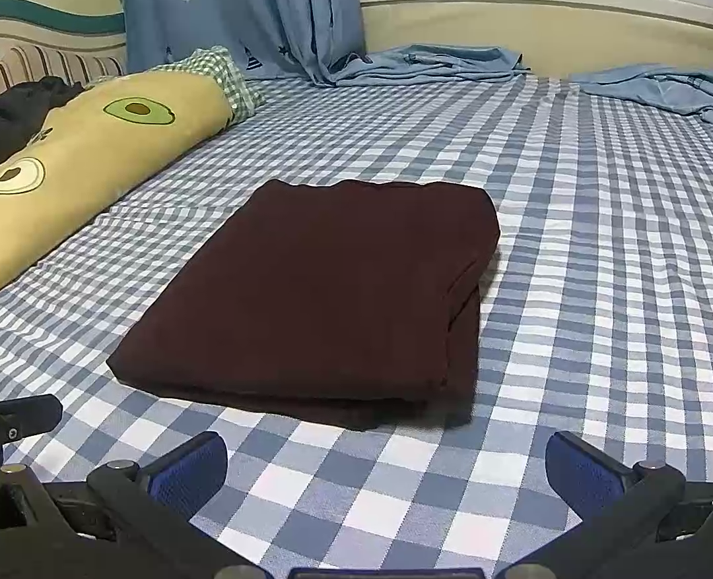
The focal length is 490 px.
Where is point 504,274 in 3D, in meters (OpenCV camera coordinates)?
(0.143, -0.015, 0.464)

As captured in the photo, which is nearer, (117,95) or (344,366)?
(344,366)

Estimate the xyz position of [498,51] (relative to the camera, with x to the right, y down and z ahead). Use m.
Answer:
(0.396, -0.696, 1.266)

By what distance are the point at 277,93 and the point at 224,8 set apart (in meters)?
0.49

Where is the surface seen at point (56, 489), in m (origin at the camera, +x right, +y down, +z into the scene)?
(-0.058, 0.037, 0.076)

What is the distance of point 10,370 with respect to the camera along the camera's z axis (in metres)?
0.43

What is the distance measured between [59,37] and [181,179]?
1070 mm

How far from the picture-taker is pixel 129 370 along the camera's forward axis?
37.7cm

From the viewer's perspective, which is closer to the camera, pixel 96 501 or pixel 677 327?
pixel 96 501

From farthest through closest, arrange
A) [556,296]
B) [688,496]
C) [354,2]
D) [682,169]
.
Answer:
1. [354,2]
2. [682,169]
3. [556,296]
4. [688,496]

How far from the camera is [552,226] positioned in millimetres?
535

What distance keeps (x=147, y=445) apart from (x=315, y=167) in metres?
0.55

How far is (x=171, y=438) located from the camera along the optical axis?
0.34m

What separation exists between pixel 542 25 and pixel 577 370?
126.2 centimetres

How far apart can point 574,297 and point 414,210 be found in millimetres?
183

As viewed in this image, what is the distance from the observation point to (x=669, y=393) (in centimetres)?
30.9

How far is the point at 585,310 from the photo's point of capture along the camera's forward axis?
0.40 metres

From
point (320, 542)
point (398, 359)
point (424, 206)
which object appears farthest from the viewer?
point (424, 206)

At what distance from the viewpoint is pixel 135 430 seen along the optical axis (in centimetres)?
34.6

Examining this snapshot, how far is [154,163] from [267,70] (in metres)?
0.84

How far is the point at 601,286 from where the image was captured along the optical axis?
1.412 ft

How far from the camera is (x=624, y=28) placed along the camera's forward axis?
1110 millimetres
